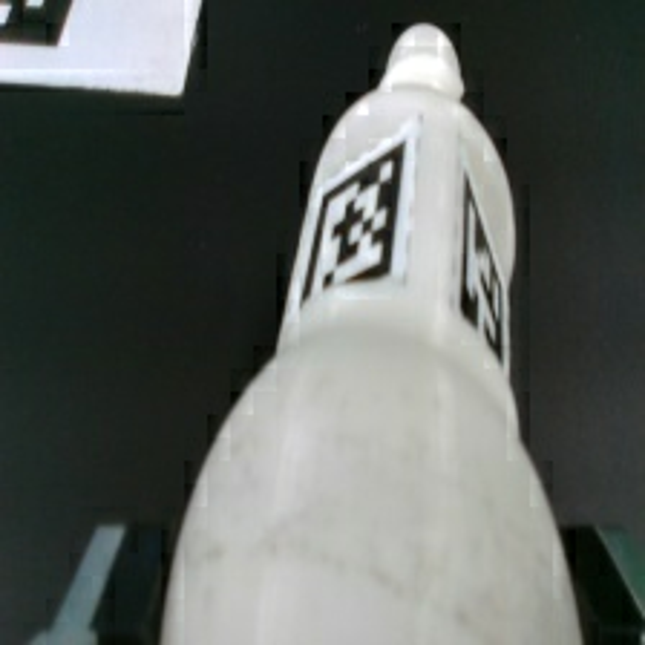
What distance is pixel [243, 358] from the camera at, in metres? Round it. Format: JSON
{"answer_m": 0.12}

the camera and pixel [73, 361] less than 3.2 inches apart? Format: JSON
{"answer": false}

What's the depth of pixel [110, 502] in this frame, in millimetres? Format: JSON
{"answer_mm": 112}

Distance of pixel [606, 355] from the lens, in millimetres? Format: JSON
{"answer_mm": 118}

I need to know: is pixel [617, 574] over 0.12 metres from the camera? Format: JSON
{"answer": false}

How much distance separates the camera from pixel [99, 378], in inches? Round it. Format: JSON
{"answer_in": 5}

